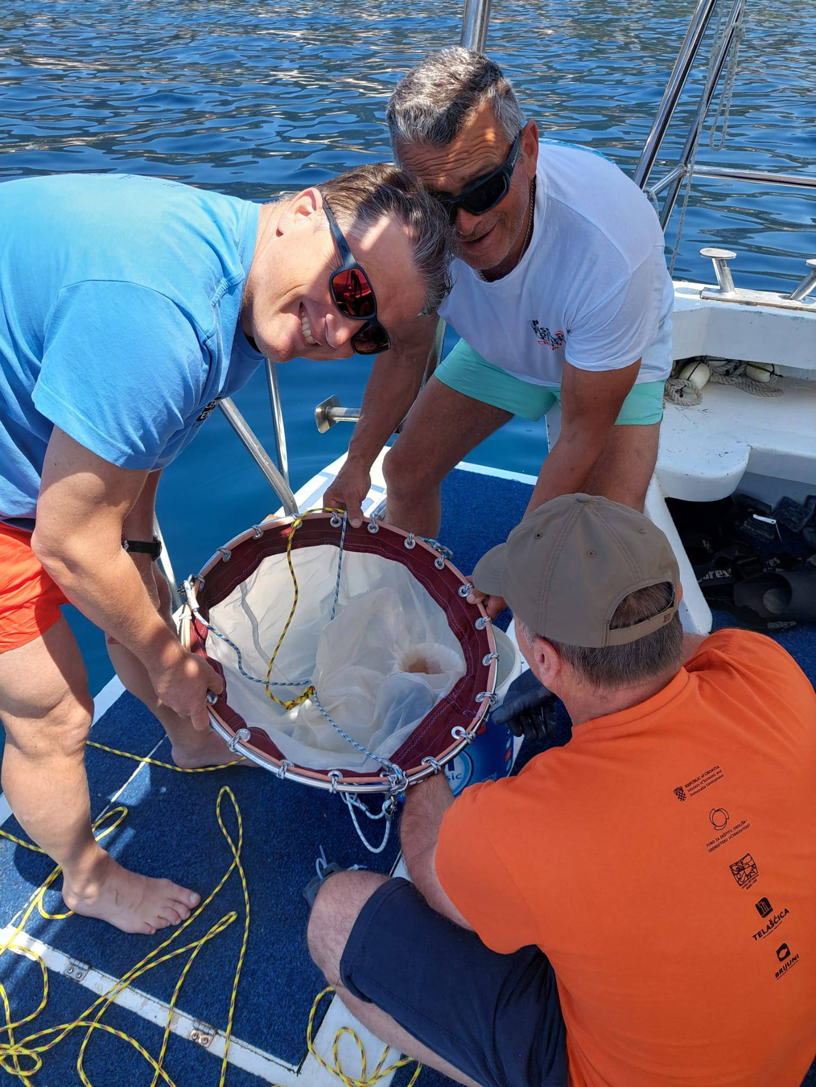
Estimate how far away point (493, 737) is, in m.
1.70
